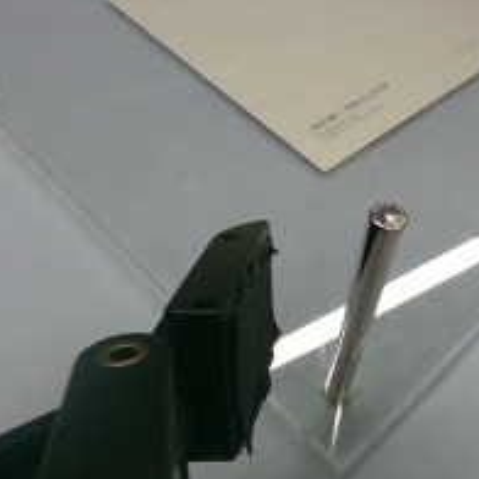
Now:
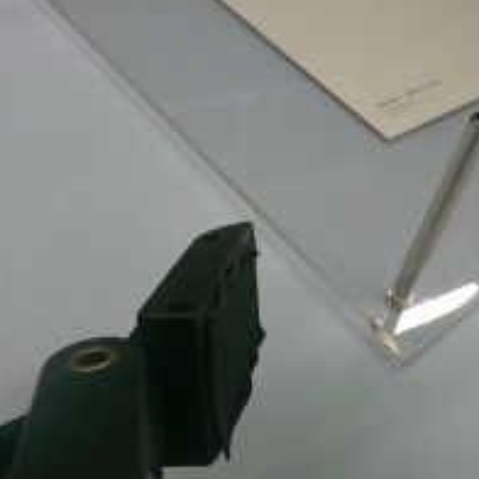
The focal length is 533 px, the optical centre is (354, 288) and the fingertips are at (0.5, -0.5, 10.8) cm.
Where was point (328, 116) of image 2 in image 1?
[251, 149]
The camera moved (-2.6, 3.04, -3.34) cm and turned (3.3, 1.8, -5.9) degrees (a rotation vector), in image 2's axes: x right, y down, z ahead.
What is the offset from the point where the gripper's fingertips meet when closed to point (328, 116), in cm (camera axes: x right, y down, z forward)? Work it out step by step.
Same point in image 1: (251, 149)
Lens distortion: small
With the camera's turn undone = (251, 149) rotated by (-3.3, -1.8, 5.9) degrees = (248, 170)
Parallax in x = 248 - 328 = -80 px
Pixels from centre = 248 - 354 = -106 px
Depth = (focal length × move right - pixels from centre × move ahead) / parallax = (533 × (-2.6) - (-106) × (-3.34)) / (-80) = (-1385.8 - 354.04) / (-80) = -1739.84 / (-80) = 21.7 cm
Right of the camera = (x - centre x) × depth / focal length = (328 - 354) × 21.7 / 533 = -1.1 cm
Down from the camera = (y - centre y) × depth / focal length = (116 - 288) × 21.7 / 533 = -7.0 cm
Offset = (right, down, depth) - fingertips = (-1.1, -7.0, 21.7) - (0.5, -0.5, 10.8) = (-1.6, -6.5, 10.9) cm
If I closed now, would that point be between the fingertips? no
